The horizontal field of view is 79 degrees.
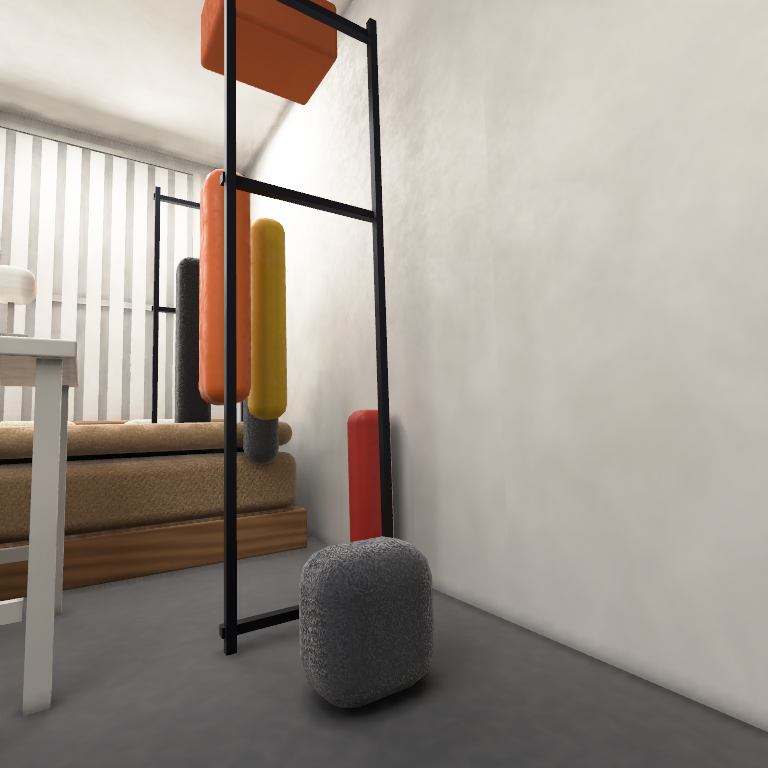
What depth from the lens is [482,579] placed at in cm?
139.4

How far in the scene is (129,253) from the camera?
314.8cm

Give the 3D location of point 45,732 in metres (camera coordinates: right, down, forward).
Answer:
(-0.635, 0.653, 0.875)

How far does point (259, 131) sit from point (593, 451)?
304.1cm

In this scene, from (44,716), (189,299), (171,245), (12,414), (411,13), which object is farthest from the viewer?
(171,245)

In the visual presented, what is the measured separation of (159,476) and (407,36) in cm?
199.7

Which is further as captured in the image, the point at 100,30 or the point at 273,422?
the point at 100,30

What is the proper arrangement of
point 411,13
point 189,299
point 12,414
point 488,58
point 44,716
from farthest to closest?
point 12,414 → point 189,299 → point 411,13 → point 488,58 → point 44,716

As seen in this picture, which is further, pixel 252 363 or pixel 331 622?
pixel 252 363

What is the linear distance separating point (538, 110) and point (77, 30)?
7.915ft

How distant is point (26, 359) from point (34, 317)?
2.29 meters

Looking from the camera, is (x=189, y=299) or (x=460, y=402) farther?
(x=189, y=299)

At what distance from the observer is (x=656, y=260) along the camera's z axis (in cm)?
99.1

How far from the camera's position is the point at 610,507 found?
1.06 m

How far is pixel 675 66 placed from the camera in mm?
968

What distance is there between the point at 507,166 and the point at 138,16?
6.898 ft

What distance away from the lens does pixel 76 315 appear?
2.92 meters

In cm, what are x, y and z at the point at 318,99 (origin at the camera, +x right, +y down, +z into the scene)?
(-35.0, -151.9, 249.2)

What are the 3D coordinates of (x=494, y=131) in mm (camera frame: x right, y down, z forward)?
(331, -757, 1398)

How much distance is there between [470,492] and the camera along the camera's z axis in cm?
144.6

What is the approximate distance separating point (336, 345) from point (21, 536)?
1414mm

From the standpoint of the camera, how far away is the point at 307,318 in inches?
100.11

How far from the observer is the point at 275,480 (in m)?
2.17
